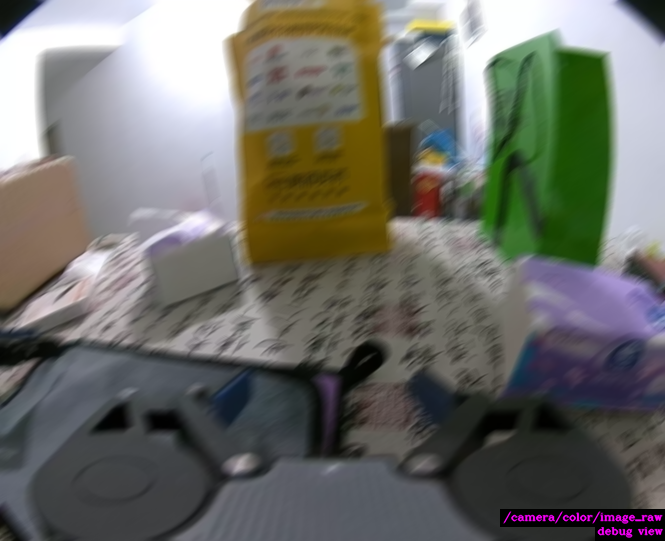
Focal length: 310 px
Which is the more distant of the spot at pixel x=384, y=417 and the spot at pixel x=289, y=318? the spot at pixel x=289, y=318
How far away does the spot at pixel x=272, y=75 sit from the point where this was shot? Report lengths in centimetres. 22.4 cm
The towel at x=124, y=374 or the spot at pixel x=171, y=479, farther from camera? the towel at x=124, y=374
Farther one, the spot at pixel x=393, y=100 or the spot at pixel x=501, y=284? the spot at pixel x=393, y=100
